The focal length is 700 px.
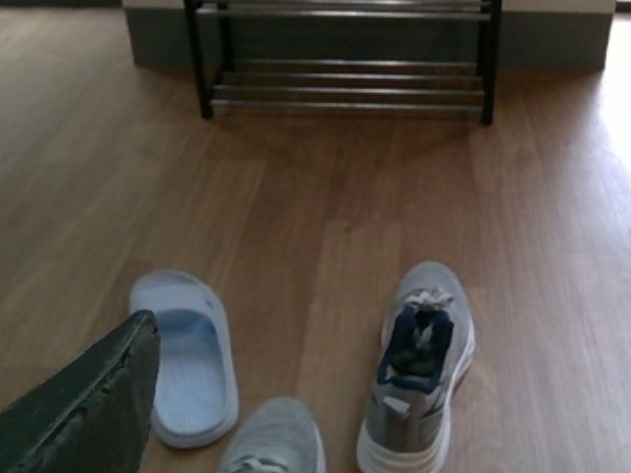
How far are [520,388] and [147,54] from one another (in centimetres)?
103.5

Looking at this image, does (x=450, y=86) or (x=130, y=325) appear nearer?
(x=130, y=325)

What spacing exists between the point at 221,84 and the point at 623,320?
2.790 feet

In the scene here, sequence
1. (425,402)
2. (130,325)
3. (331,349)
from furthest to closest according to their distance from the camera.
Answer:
(331,349) > (425,402) > (130,325)

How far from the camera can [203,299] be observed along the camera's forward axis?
792 mm

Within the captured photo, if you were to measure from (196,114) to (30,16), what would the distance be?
73.1 cm

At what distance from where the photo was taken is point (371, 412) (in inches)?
25.35

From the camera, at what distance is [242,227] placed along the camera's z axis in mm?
955

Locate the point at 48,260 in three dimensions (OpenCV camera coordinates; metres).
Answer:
(-0.338, 0.029, 0.931)

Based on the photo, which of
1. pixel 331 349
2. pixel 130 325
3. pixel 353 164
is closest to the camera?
pixel 130 325

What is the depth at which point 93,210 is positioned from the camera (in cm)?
101.6

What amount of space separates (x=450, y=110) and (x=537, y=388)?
60.9 centimetres

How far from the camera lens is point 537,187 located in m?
0.99

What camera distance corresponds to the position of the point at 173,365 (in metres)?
0.73

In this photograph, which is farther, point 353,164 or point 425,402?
point 353,164

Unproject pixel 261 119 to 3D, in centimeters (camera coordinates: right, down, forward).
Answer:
(-9.1, -20.1, 120.0)

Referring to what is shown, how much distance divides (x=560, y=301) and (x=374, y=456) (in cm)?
30.9

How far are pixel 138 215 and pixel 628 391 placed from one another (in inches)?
26.19

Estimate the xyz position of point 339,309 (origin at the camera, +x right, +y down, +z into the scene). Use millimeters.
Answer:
(30, 84, 820)

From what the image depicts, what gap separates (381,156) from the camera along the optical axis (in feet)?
3.55

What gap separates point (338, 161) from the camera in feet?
3.52

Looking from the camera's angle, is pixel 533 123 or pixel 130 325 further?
pixel 533 123

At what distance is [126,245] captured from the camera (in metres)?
0.94
